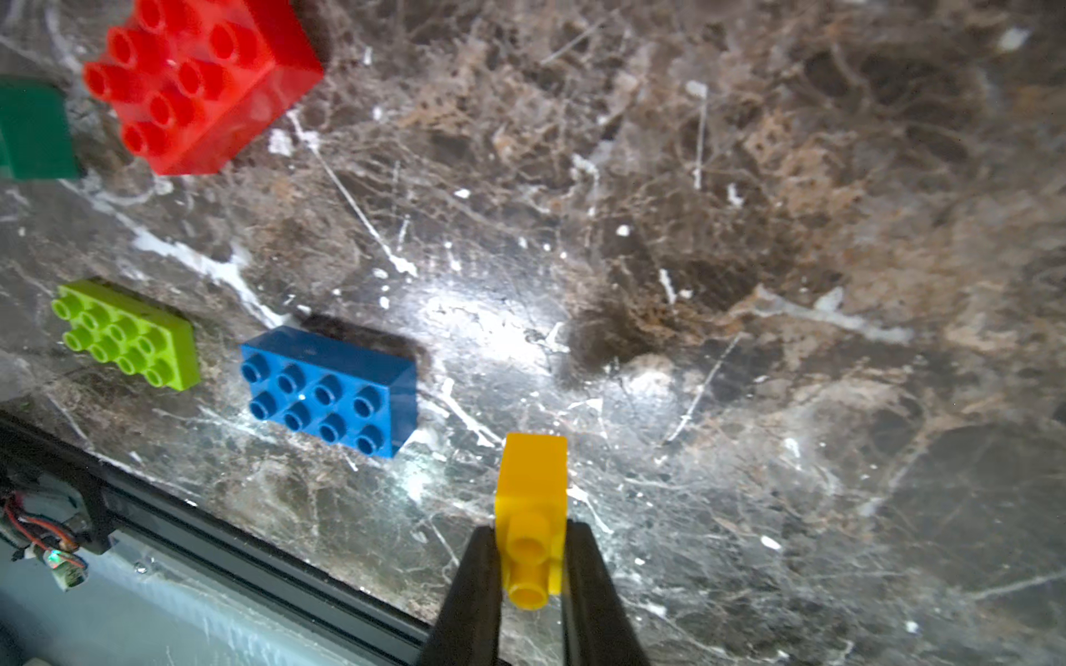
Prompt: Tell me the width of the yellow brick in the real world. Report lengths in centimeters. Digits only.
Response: 1.5

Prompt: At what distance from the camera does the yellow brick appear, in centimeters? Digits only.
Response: 8.3

